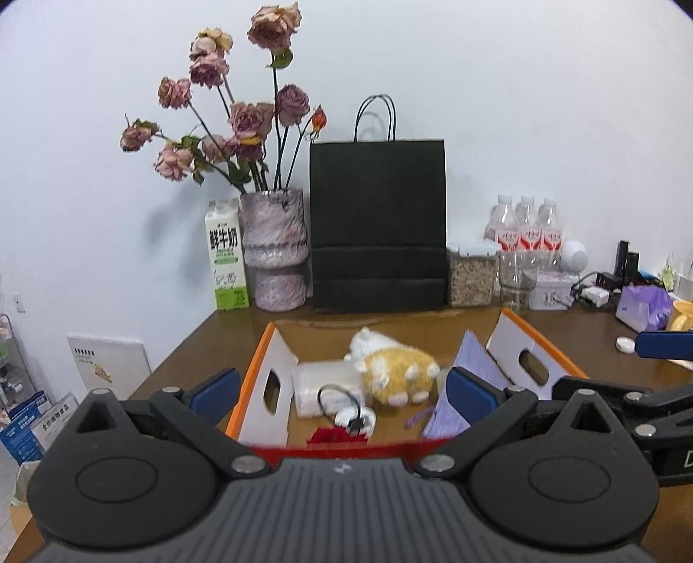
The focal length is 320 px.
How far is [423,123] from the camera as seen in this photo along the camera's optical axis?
2.038ft

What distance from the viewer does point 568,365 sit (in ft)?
0.901

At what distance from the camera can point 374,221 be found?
59.0 cm

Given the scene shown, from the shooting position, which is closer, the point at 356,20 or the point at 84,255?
the point at 356,20

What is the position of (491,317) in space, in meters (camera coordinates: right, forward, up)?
(0.213, 0.433, -0.040)

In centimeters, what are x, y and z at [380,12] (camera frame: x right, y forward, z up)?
(8.4, 53.4, 63.4)

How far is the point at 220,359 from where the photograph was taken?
0.473m

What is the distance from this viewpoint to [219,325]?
0.599 m

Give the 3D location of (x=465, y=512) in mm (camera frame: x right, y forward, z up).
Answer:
(21, 43, -38)

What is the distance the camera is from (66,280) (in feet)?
2.672

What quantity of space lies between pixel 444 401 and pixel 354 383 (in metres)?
0.102

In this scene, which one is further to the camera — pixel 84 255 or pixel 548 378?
pixel 84 255

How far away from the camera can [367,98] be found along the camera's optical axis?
0.594 m

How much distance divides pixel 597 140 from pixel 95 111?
139.7 cm

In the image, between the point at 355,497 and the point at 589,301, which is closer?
the point at 355,497

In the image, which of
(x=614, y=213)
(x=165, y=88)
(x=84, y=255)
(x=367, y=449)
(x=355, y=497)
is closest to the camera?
(x=355, y=497)

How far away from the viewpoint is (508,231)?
62.9 centimetres

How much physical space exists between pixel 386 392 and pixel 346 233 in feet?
1.199

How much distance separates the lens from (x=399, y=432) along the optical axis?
310 millimetres

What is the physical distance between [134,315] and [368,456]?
2.950ft

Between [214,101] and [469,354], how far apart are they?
2.445 ft

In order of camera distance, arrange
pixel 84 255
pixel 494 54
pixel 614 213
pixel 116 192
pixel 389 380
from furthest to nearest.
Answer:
pixel 84 255
pixel 116 192
pixel 614 213
pixel 494 54
pixel 389 380

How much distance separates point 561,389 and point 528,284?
1.796 feet
